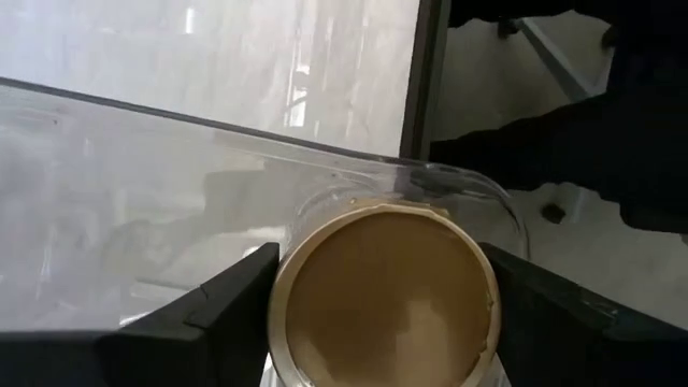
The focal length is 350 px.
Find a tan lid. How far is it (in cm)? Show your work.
Pixel: (390, 317)
Opposite edges: (288, 295), (497, 295)
Size in the image = 497 - 288 = 209 px
Physical size ≈ 5.2 cm
Distance = focal length · physical size / size in the image = 350 · 5.2 / 209 = 8.7 cm
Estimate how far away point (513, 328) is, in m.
0.082
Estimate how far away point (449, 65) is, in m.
1.090
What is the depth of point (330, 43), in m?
0.196
